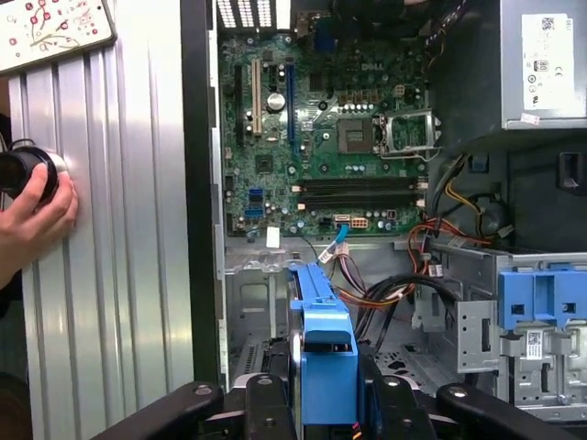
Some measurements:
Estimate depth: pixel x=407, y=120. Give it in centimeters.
43.4
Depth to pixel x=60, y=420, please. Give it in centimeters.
45.6
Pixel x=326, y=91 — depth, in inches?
17.0
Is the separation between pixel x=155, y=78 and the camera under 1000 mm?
Yes
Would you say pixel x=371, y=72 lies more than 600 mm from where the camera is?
No
